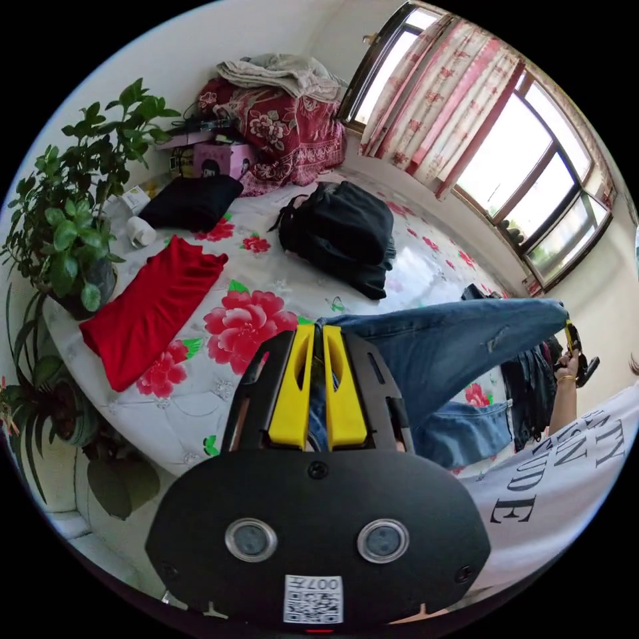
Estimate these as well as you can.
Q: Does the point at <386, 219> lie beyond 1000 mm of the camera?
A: no
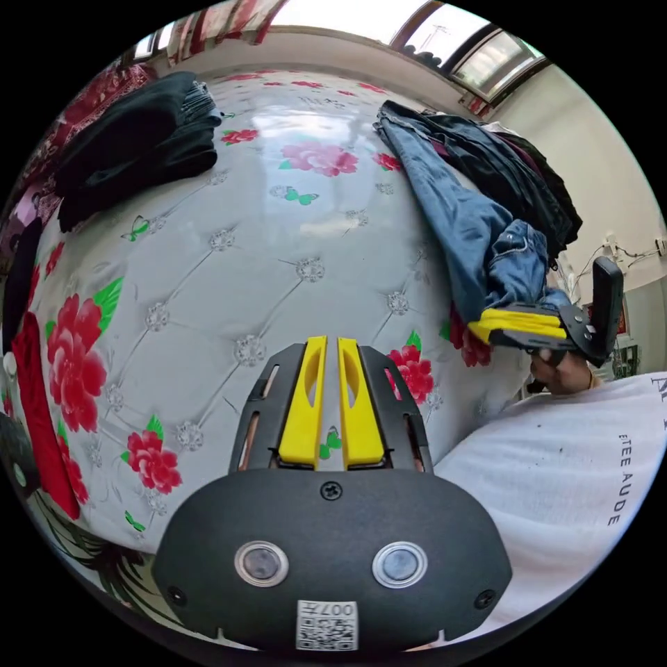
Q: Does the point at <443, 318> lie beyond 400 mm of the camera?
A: no
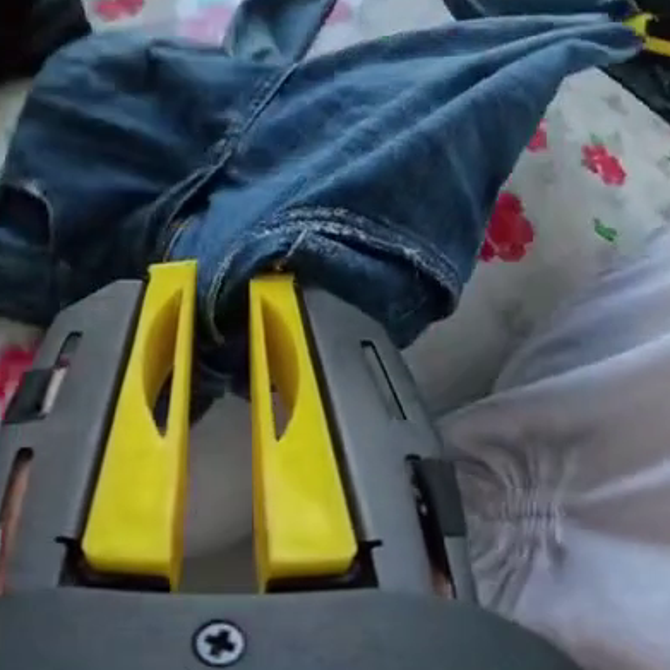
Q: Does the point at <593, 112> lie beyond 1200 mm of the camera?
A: no
